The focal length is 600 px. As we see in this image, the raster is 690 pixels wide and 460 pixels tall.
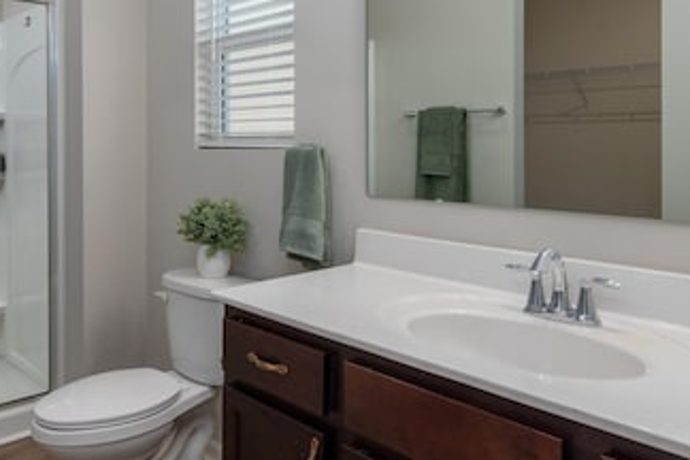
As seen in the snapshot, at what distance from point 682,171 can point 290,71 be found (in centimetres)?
117

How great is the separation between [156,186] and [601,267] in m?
1.80

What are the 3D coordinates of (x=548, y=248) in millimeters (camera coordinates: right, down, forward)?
(454, 30, 1482)

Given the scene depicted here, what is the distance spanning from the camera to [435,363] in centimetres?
106

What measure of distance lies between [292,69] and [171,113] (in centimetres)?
72

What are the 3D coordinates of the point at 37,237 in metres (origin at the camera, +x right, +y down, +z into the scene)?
(-1.43, 0.04, 2.66)

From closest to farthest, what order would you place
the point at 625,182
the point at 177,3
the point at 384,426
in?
the point at 384,426 → the point at 625,182 → the point at 177,3

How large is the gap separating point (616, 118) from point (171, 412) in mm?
1473

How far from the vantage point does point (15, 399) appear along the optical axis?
262 centimetres

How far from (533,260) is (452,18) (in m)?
0.65

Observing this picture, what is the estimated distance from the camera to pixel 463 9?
1575 mm

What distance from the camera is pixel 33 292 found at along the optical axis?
8.89ft

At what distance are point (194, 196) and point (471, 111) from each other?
4.04ft

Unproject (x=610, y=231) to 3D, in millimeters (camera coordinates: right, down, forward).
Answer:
(560, -9, 1408)

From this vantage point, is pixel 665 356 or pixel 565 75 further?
pixel 565 75

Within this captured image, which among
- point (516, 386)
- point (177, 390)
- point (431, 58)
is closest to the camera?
point (516, 386)

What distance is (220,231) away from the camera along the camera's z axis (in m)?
2.11

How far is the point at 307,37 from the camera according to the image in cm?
189

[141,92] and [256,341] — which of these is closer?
[256,341]

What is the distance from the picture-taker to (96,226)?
2.45m

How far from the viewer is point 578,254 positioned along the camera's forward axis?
1454 millimetres

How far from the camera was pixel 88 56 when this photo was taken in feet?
7.66

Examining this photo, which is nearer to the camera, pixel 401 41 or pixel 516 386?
pixel 516 386
